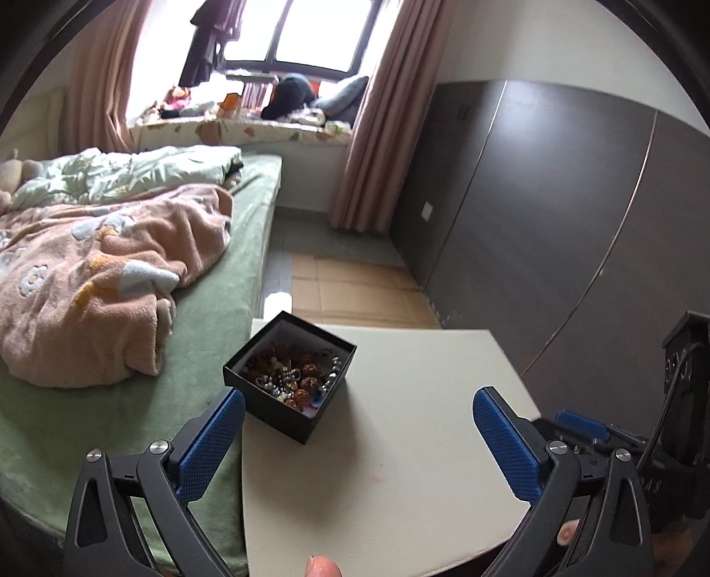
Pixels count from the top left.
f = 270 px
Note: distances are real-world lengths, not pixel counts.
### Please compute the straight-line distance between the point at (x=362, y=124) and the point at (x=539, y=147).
98.3 cm

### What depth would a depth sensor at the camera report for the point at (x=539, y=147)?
66.2 cm

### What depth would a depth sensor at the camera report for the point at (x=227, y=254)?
48.7 cm

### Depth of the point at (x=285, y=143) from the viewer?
139.6 cm

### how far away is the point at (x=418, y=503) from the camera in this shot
22.7 cm

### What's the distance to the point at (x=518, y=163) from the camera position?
76.8 cm

